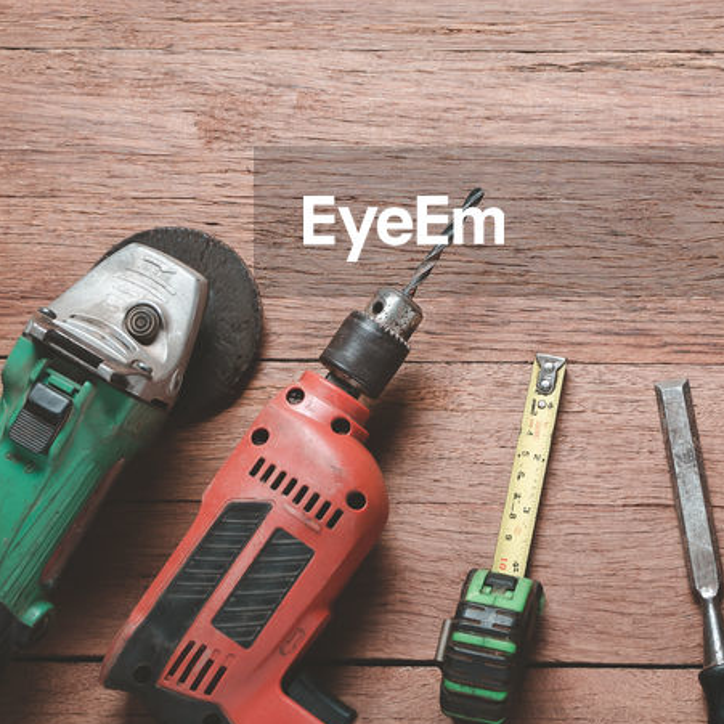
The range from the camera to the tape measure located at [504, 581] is 64 cm.
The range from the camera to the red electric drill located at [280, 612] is 63 cm.
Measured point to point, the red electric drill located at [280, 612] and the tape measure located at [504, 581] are 10 cm apart.
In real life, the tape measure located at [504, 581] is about 17 cm long.
